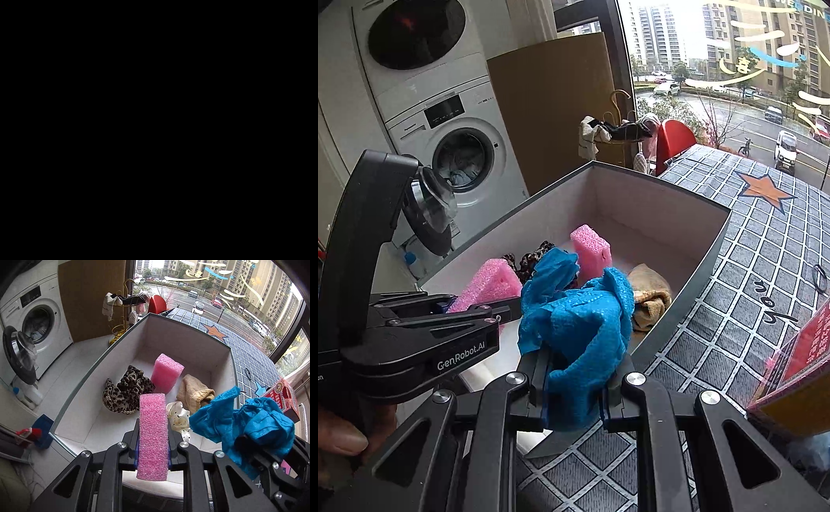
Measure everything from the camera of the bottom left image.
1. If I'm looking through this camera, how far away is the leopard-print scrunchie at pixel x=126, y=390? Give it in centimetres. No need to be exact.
approx. 18 cm
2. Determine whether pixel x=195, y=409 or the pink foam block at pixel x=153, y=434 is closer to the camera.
the pink foam block at pixel x=153, y=434
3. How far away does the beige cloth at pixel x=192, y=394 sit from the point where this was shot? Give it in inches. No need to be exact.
approx. 8 in
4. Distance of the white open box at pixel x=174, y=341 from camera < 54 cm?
yes
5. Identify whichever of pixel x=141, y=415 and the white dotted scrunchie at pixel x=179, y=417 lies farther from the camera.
the white dotted scrunchie at pixel x=179, y=417
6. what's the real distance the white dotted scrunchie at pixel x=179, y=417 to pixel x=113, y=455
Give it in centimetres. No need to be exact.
approx. 12 cm
